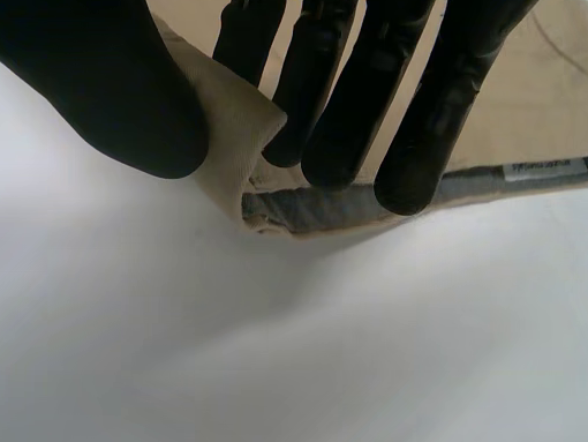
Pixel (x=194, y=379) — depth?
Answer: It's 25.1 cm away.
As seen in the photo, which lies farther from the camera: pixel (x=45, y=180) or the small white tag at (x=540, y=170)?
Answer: My answer is the small white tag at (x=540, y=170).
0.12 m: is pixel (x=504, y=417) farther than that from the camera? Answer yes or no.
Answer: yes
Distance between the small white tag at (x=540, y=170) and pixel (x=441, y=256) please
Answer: Straight line: 10.4 cm.
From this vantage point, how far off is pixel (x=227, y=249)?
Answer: Depth: 26.7 cm.
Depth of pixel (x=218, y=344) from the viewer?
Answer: Close to 25.7 cm.
